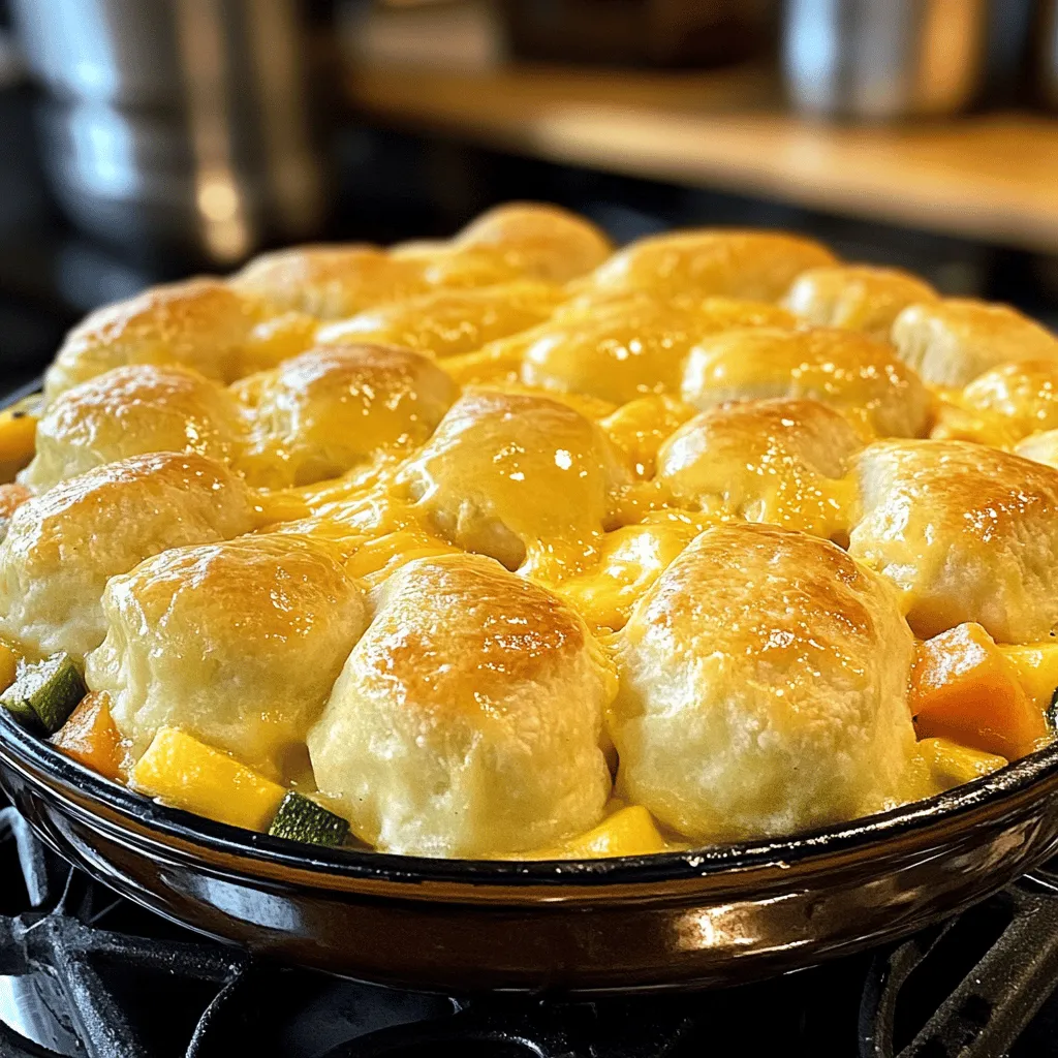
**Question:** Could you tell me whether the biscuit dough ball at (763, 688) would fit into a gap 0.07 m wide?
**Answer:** Yes

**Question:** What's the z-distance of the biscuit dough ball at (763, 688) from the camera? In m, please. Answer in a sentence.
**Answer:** The camera sees the biscuit dough ball at (763, 688) at a depth of 0.351 m.

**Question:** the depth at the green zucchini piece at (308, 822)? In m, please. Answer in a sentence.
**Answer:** The camera sees the green zucchini piece at (308, 822) at a depth of 0.351 m.

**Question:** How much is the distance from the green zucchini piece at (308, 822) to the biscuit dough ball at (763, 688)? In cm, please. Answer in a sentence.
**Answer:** Taking depth into account, the green zucchini piece at (308, 822) and the biscuit dough ball at (763, 688) are 8.5 cm apart.

